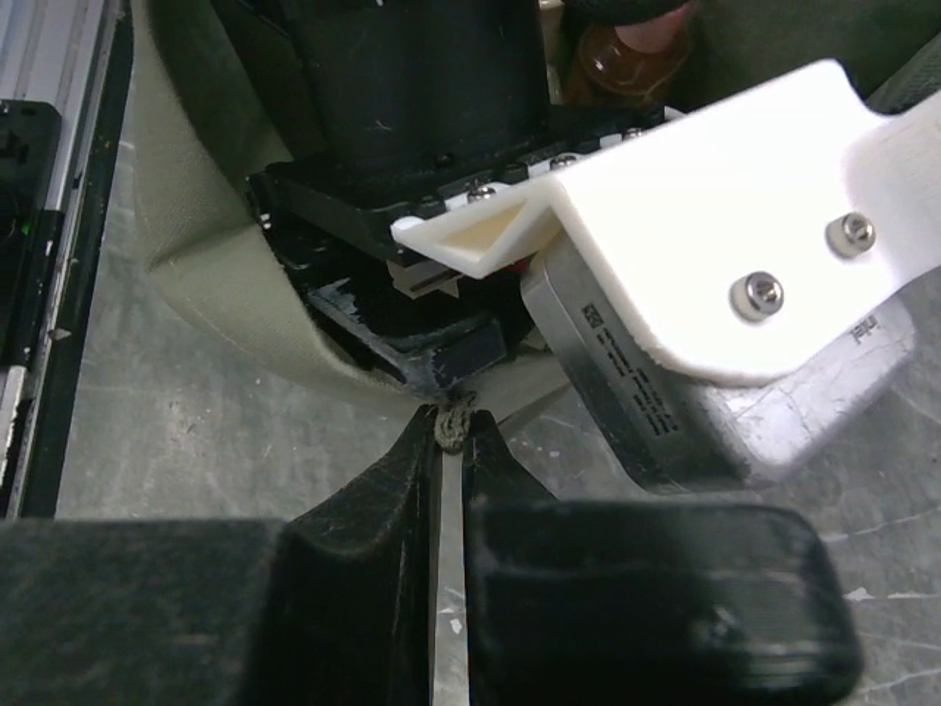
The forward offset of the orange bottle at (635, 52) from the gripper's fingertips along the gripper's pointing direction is 213 mm.
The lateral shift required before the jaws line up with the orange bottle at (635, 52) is 79 mm right.
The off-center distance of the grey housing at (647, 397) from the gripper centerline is 28 mm right.
